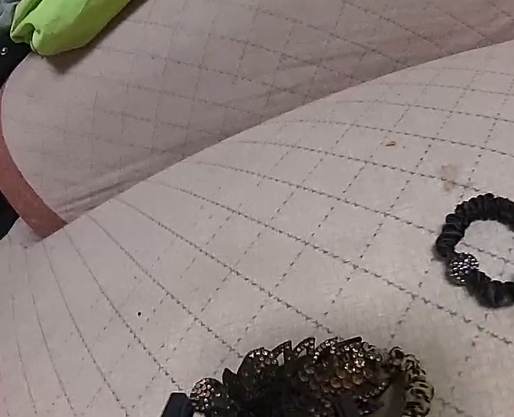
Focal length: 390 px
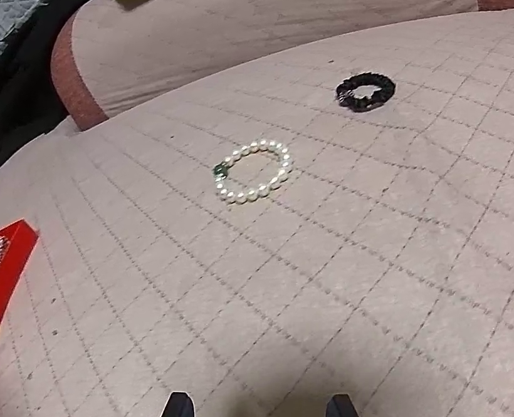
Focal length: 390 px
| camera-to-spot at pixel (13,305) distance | 32 centimeters |
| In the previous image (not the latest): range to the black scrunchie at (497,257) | 15 centimeters |
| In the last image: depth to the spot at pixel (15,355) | 27 centimeters |
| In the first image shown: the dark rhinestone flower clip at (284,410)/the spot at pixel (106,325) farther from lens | the spot at pixel (106,325) |
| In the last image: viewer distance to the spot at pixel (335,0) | 48 centimeters |
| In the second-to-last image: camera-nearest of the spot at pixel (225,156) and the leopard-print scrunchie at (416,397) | the leopard-print scrunchie at (416,397) |
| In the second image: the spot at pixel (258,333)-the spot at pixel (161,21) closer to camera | the spot at pixel (258,333) |
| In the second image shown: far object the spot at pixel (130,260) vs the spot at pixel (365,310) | the spot at pixel (130,260) |
